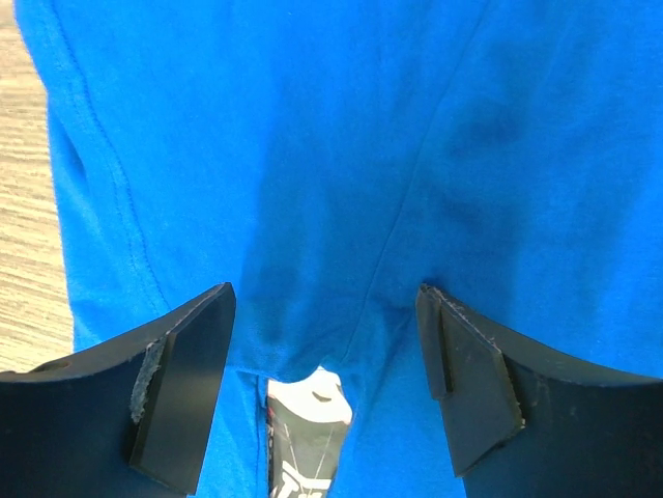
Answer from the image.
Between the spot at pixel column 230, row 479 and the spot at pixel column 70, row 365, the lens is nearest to the spot at pixel column 70, row 365.
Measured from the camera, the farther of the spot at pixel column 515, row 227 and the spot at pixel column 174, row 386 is the spot at pixel column 515, row 227.
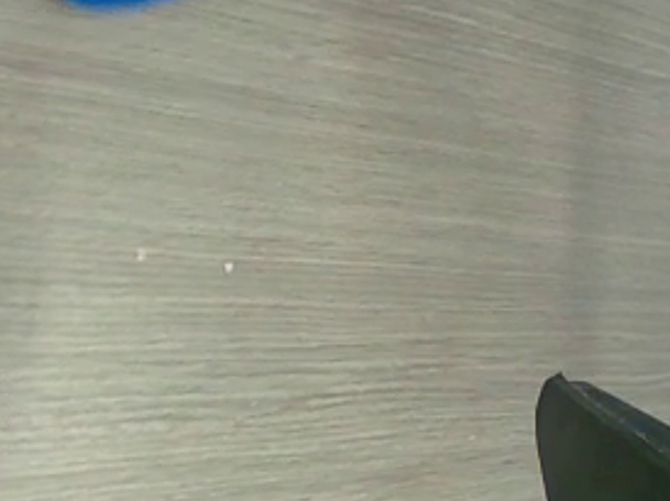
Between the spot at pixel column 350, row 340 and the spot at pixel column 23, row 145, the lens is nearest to the spot at pixel column 23, row 145.
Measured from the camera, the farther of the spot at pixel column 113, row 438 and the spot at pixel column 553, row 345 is the spot at pixel column 553, row 345.
